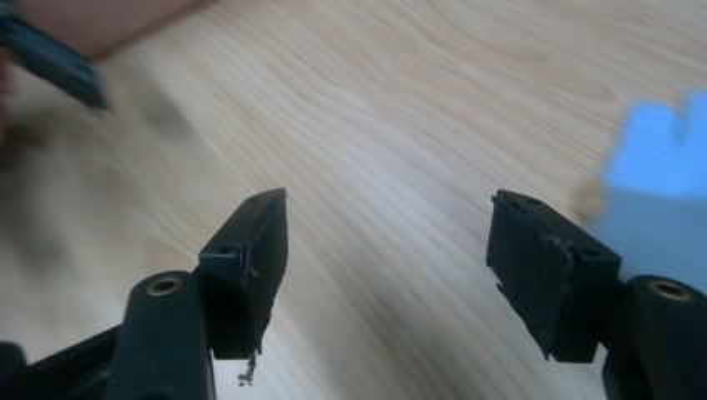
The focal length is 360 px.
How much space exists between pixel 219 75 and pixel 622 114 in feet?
0.743

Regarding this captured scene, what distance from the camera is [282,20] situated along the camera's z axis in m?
0.247

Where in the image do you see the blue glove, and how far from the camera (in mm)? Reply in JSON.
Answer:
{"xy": [659, 157], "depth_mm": 159}

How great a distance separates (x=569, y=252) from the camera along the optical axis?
6.9 centimetres

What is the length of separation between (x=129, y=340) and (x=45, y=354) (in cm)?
14.3

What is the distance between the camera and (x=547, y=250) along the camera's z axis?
0.075 m

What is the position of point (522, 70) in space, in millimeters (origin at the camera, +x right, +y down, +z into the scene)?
(95, -72, 203)

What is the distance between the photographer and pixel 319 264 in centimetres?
16.0

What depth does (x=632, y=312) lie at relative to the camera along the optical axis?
2.40 inches

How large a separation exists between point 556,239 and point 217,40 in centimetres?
24.4

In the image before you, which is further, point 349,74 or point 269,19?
point 269,19

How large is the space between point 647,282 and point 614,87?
169 mm

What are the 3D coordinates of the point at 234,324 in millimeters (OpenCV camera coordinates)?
(-24, 25, 72)

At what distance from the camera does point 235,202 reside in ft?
0.588

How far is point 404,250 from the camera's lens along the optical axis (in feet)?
0.520

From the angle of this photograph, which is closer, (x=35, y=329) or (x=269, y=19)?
(x=35, y=329)

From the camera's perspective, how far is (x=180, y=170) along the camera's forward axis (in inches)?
7.57

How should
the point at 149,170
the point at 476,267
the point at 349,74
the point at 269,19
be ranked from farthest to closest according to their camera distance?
the point at 269,19 → the point at 349,74 → the point at 149,170 → the point at 476,267
